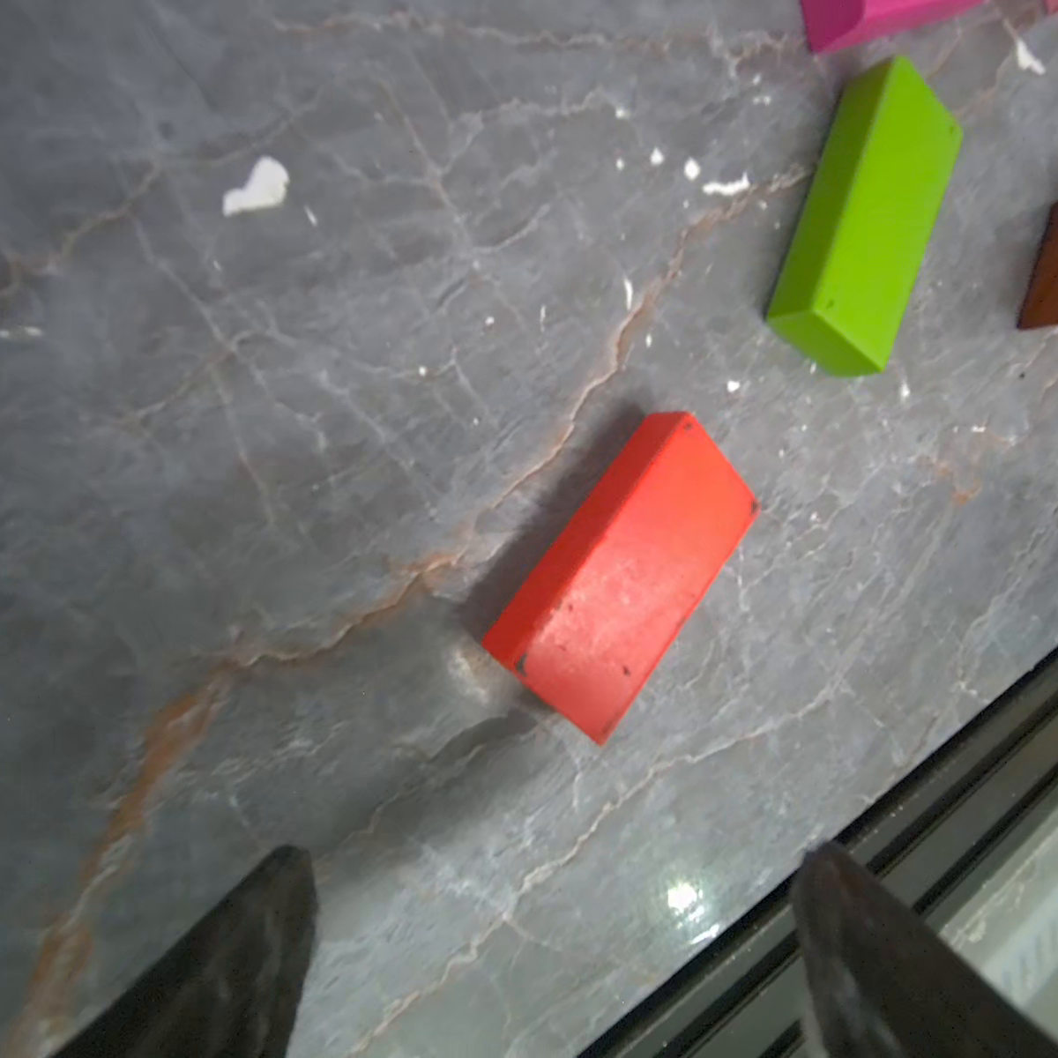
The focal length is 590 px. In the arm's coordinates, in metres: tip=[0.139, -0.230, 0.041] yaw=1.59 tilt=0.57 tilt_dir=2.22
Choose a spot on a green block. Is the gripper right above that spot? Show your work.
Green block: pixel (895, 137)
Going straight down, the gripper lands at: (478, 770)
Offset right in the image: about 0.098 m
Offset up in the image: about 0.128 m
Image right, in the arm's axes = (cos(yaw), sin(yaw)) = (cos(1.59), sin(1.59)) = (-0.019, 1.000)
Image up, in the arm's axes = (-sin(yaw), cos(yaw)) = (-1.000, -0.019)
Move = offset right * image right + offset up * image up = 0.098 * (-0.019, 1.000) + 0.128 * (-1.000, -0.019) = (-0.130, 0.096) m
New position = tip + move = (0.139, -0.230) + (-0.130, 0.096) = (0.009, -0.134) m
Length of the move = sqrt((-0.130)^2 + 0.096^2) = 0.162 m
Lined up (within 0.02 m)? 0.162 >= 0.02, so no
